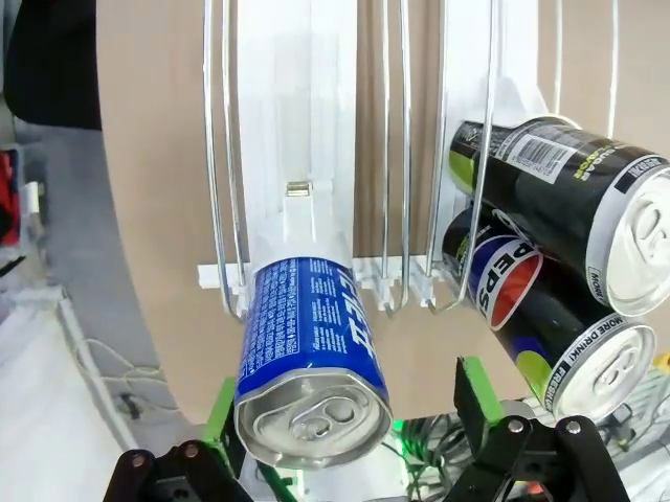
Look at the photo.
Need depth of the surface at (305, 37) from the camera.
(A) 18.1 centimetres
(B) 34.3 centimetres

(A) 18.1 centimetres

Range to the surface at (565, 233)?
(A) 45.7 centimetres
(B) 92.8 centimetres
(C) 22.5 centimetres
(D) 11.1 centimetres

(D) 11.1 centimetres

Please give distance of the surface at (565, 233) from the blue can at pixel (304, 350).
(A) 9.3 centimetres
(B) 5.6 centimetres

(A) 9.3 centimetres

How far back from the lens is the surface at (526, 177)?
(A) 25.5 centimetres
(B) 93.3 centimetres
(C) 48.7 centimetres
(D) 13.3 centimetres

(D) 13.3 centimetres

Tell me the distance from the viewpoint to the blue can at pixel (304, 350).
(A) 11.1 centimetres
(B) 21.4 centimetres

(A) 11.1 centimetres

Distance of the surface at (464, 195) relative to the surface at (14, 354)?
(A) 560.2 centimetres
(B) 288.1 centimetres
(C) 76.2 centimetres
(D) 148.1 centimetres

(D) 148.1 centimetres

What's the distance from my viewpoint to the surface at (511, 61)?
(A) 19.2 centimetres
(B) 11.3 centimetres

(A) 19.2 centimetres

